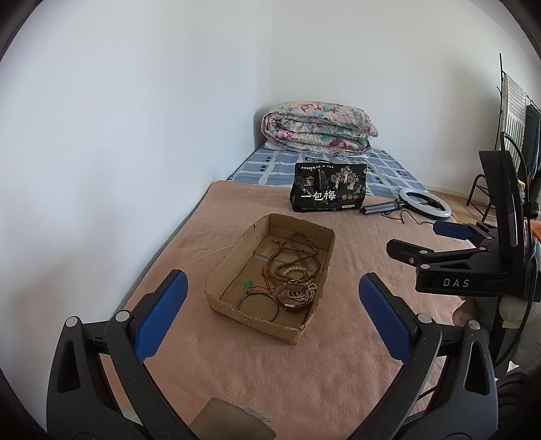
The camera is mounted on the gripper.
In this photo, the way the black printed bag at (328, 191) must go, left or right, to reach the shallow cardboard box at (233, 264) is left.
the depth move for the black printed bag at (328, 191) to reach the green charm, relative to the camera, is closer
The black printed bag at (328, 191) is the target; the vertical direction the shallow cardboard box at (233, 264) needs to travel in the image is up.
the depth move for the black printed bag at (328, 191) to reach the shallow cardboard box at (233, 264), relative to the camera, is closer
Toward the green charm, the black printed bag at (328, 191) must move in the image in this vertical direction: down.
